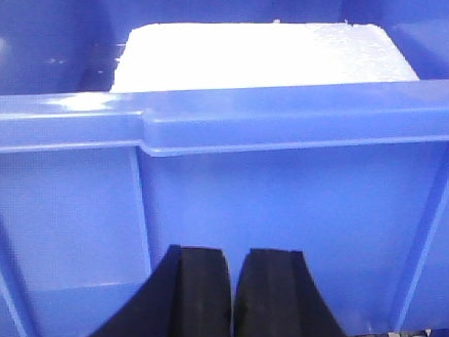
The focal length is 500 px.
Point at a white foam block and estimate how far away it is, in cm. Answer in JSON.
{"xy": [262, 56], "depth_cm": 45.2}
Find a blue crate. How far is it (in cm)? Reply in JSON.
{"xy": [241, 196], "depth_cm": 22.7}
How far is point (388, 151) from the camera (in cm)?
21.8
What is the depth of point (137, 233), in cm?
23.5
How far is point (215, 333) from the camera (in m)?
0.088
